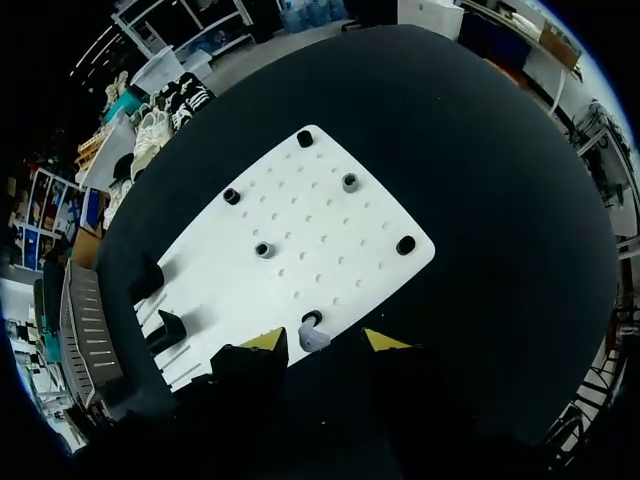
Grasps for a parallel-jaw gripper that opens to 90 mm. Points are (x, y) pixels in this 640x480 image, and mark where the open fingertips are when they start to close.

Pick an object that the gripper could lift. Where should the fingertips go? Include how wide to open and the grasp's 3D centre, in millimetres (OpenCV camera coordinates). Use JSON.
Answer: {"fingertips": [[293, 336], [344, 313]], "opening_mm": 38, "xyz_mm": [-4, 50, 135]}

